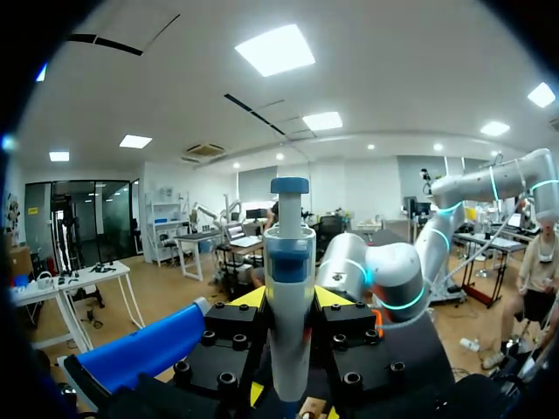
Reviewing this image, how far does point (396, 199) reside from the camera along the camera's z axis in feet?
14.989

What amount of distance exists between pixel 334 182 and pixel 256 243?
11.736 ft

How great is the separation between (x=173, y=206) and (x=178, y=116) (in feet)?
9.271

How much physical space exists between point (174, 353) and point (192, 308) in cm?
8.8

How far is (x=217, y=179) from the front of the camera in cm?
573.8

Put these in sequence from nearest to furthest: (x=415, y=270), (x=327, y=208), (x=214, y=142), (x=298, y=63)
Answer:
(x=415, y=270), (x=298, y=63), (x=214, y=142), (x=327, y=208)

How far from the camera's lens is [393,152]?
419.4cm

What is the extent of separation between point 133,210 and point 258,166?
168.79 inches

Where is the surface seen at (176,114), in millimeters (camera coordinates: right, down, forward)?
(-1616, -1501, 2012)

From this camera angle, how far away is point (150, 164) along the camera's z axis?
3578 mm

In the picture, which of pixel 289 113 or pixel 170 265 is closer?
pixel 289 113

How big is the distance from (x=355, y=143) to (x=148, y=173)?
5.031m

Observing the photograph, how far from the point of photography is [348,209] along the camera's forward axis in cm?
505.0

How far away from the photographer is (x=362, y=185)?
4.860 meters

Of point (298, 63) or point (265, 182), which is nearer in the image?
point (298, 63)

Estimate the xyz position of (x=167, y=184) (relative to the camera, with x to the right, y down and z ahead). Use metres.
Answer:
(-3.172, -0.885, 4.046)

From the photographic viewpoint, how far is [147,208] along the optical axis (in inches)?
140.88

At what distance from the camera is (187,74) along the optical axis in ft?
4.165

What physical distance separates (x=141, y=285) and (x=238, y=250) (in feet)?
7.181

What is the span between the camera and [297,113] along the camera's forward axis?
255.6 cm

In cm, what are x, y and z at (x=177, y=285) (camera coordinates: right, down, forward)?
(-182.9, 111.6, 252.1)

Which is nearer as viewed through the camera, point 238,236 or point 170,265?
point 238,236

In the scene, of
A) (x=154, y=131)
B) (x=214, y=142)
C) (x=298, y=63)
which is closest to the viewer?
(x=298, y=63)
